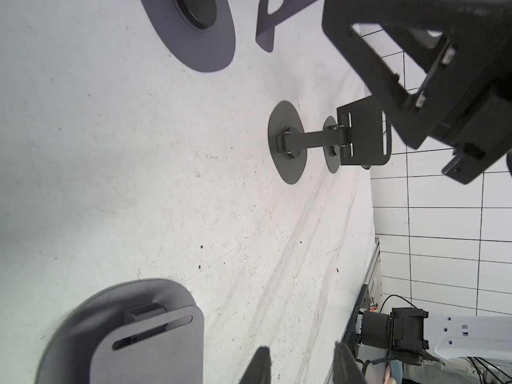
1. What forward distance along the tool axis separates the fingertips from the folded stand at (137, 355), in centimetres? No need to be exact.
2 cm.
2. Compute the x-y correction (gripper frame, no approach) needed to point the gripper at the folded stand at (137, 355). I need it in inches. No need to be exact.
Left: 3 in; down: 1 in.
